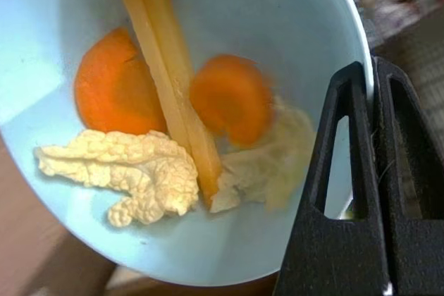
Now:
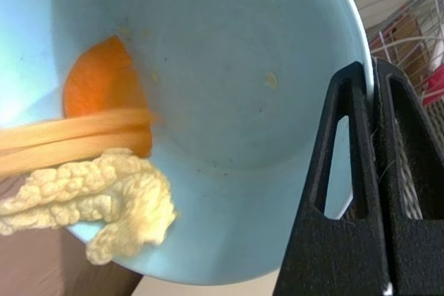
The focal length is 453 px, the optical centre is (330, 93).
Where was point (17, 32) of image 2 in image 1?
moved
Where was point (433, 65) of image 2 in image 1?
out of view
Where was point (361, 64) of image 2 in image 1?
on the gripper
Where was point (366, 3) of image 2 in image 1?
out of view
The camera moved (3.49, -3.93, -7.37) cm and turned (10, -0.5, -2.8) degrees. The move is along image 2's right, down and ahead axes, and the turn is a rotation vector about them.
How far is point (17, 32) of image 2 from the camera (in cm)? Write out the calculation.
Match in image 1: it moved, so can't triangulate
Depth by eye ≈ 15.0 cm
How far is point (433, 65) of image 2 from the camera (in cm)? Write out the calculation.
Match in image 1: out of view, so can't triangulate
Depth by eye ≈ 111.6 cm
